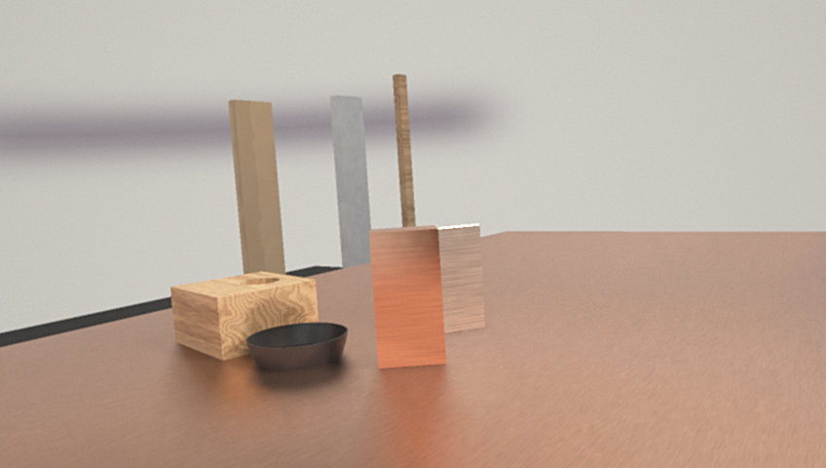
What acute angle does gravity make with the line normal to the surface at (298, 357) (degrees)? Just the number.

73

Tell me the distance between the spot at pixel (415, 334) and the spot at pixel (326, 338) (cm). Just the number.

16.1

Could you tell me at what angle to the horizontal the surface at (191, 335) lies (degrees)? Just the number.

90

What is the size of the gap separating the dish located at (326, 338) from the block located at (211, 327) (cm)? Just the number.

0.4

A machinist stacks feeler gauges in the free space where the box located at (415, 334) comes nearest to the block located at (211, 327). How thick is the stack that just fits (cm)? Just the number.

14.8

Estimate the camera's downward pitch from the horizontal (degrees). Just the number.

5

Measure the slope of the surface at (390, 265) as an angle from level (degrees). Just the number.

90

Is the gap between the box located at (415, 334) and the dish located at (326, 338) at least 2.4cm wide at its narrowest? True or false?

True

